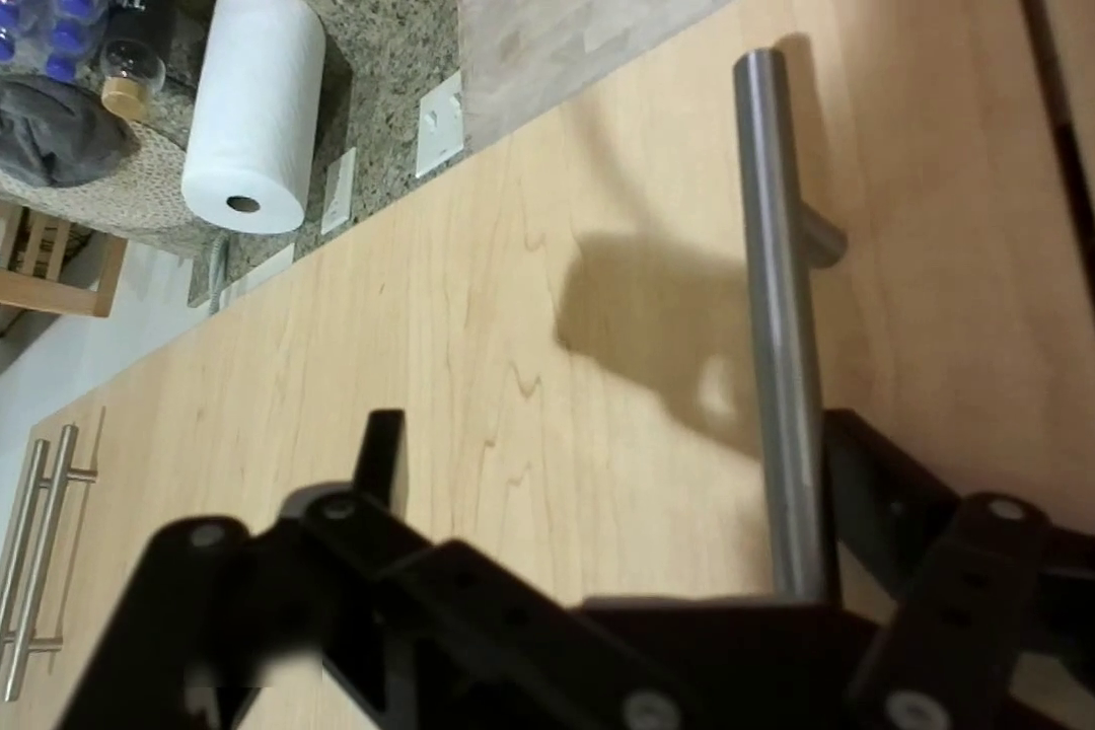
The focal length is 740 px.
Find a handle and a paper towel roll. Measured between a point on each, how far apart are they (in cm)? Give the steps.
Handle: at (795, 239), depth ≈ 14.9 cm
Paper towel roll: at (245, 180), depth ≈ 91.5 cm
Difference across the image ≈ 40.0 cm
Depth difference = 91.5 − 14.9 = 76.6 cm
Straight-line distance = √(difference across the image² + depth difference²) = √(40.0² + 76.6²) = 86.4 cm
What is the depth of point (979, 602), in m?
0.09
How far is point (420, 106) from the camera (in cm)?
95.0
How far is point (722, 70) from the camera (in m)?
0.20
